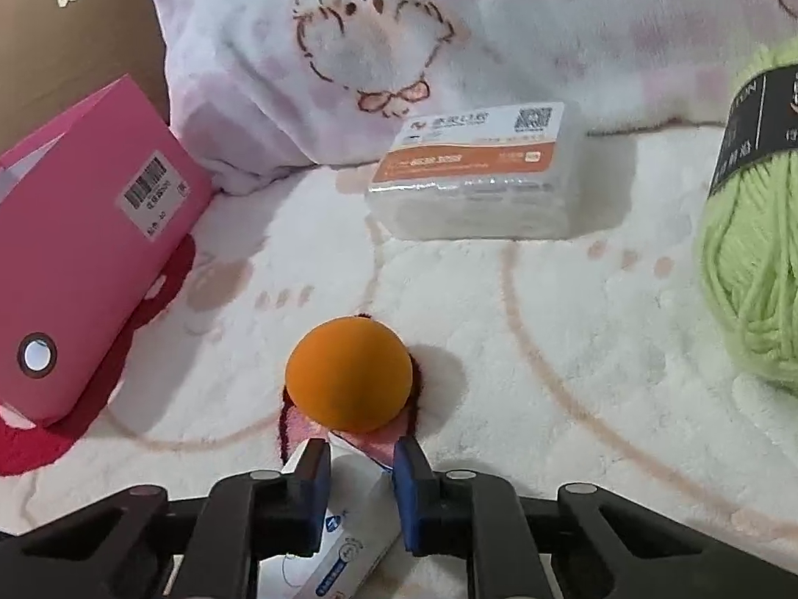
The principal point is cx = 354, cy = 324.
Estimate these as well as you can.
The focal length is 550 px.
Please state where the orange sponge is relative to the camera as three numbers (x, y, z) in centimeters, using axes x right, y down, z forward. (-0.3, 1.4, 17.3)
